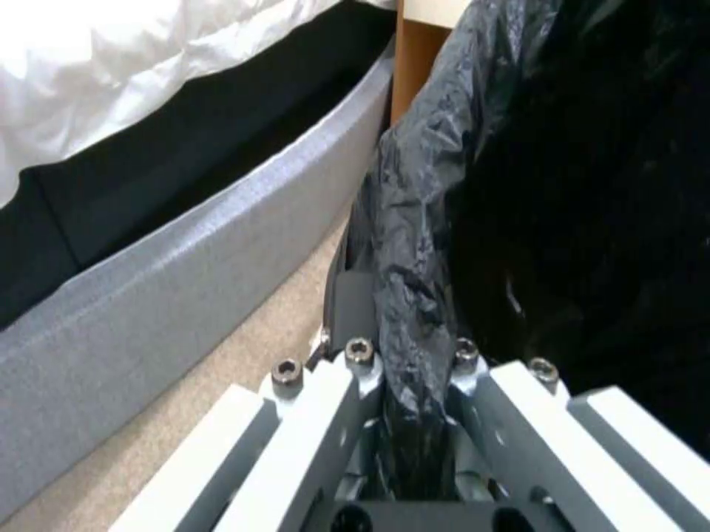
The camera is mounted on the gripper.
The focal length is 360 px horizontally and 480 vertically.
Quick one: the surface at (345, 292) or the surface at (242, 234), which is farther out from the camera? surface at (242, 234)
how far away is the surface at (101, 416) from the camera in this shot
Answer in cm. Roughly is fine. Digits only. 48
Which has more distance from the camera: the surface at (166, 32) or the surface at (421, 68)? surface at (421, 68)
